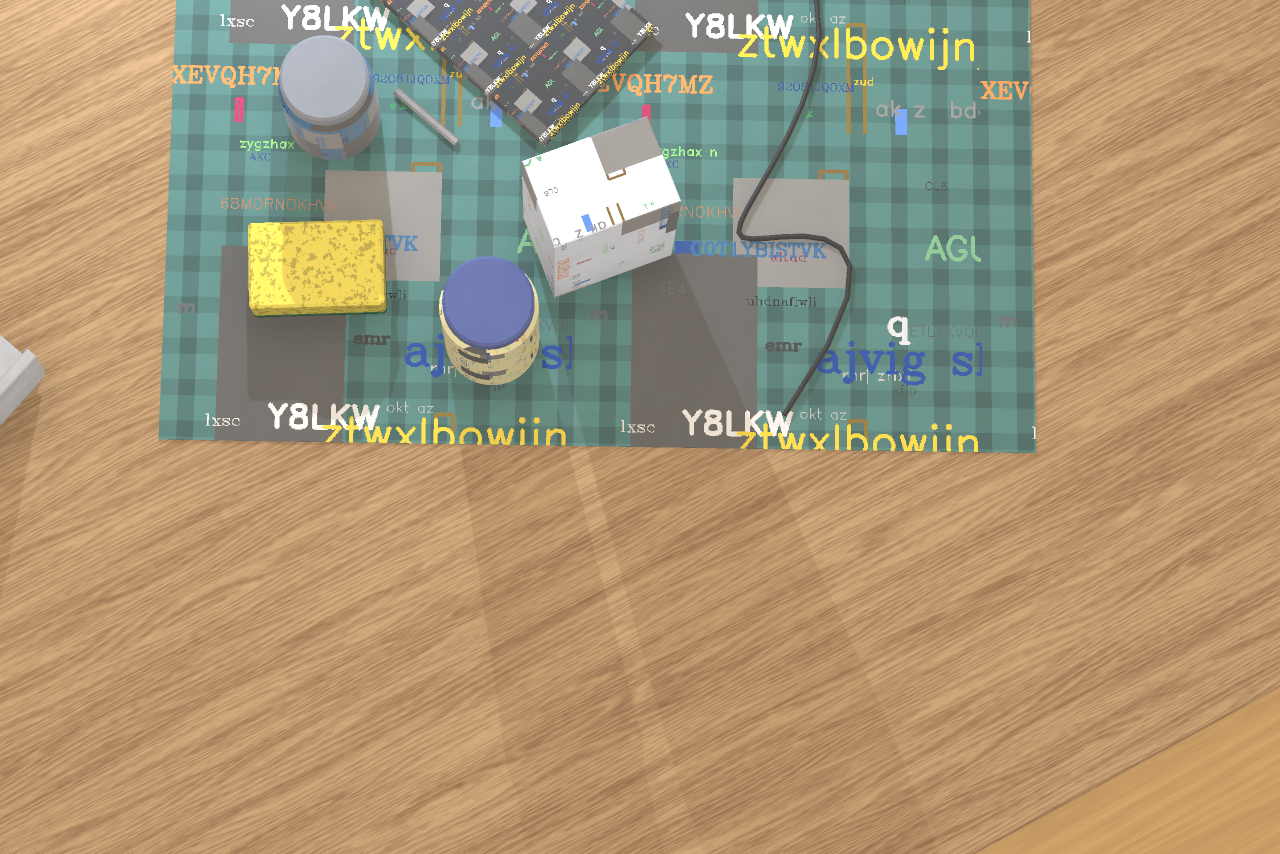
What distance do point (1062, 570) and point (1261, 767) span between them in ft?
2.737

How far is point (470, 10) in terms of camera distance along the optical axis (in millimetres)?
2062

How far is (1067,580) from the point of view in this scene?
2.016 m

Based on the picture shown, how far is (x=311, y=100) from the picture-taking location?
6.396 feet

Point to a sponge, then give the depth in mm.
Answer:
(317,268), 2000 mm

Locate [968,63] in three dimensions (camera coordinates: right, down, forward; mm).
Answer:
(249, -276, 2078)

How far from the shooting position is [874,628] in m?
2.005

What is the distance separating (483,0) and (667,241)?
0.242 meters

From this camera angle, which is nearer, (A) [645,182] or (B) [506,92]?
(A) [645,182]

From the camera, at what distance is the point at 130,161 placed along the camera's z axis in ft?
6.711

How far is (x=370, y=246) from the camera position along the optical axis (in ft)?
6.576

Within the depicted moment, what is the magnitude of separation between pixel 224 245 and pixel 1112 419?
2.207ft

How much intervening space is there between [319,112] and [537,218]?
0.175 meters

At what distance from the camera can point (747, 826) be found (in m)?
1.978

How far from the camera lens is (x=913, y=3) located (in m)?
2.085

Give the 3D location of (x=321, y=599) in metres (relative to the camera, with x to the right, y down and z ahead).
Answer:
(-0.232, 0.126, 1.996)
